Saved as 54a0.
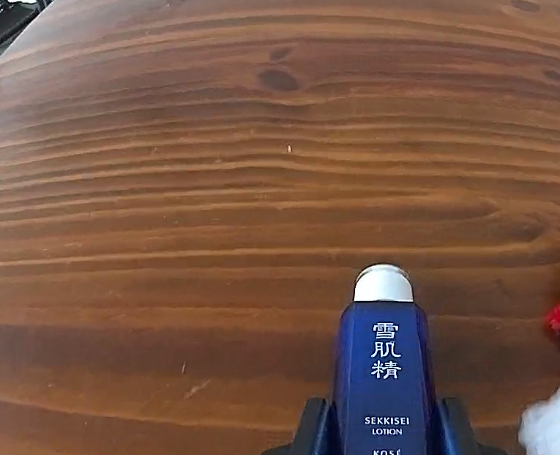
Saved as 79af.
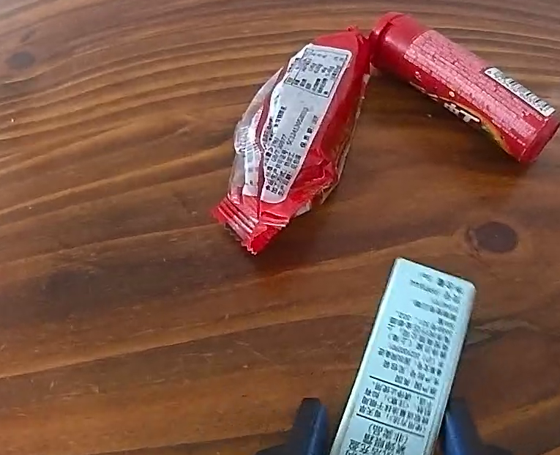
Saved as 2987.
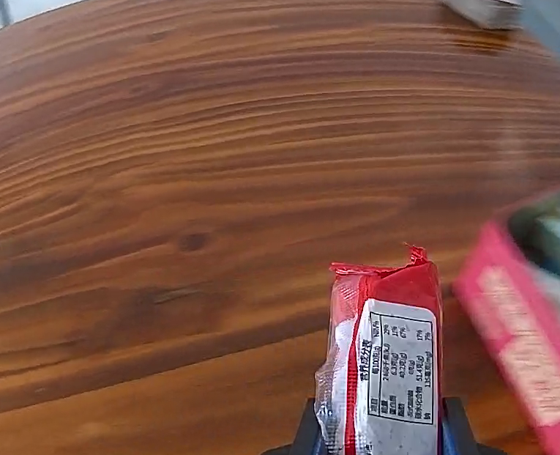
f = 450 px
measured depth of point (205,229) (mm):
282
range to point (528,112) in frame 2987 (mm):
370
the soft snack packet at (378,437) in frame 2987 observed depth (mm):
91
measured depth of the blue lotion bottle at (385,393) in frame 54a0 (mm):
101
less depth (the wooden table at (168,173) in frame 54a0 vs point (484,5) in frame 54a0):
wooden table at (168,173) in frame 54a0
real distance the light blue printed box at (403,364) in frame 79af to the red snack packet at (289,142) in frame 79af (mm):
80
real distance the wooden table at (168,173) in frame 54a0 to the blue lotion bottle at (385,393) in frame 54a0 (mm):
158
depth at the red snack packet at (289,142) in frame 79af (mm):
148
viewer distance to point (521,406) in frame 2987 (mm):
199
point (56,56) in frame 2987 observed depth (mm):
458
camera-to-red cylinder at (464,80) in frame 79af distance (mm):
164
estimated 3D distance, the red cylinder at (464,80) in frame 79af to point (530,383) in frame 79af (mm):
119
